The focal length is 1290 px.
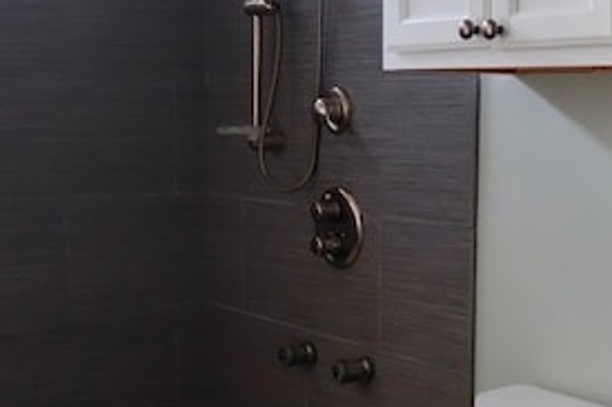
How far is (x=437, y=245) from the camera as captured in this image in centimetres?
284

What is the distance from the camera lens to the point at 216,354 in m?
3.75

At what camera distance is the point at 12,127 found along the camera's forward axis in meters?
3.47

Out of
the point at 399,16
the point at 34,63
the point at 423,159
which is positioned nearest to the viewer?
the point at 399,16

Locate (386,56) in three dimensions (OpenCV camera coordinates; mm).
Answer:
(150, -273, 2427)

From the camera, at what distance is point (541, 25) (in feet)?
6.67

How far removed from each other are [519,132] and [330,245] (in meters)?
0.68

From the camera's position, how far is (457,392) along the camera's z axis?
9.21 ft

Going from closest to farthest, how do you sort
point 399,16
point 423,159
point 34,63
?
1. point 399,16
2. point 423,159
3. point 34,63

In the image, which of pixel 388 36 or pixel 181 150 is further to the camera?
pixel 181 150

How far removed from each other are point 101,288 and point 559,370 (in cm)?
153

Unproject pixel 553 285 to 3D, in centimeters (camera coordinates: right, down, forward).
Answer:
(49, 16, 255)

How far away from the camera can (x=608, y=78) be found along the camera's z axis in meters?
2.38

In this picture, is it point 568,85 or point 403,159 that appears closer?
point 568,85

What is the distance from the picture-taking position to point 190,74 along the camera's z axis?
12.3 ft

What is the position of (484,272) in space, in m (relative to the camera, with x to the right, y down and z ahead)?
(0.38, 0.15, 2.72)

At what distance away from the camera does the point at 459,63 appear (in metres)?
2.24

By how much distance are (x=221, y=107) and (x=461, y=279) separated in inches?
44.8

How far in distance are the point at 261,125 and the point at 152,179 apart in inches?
19.5

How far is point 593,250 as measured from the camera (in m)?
2.45

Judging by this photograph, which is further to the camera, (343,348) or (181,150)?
(181,150)

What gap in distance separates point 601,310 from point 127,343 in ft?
5.40

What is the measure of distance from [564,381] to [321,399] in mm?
888
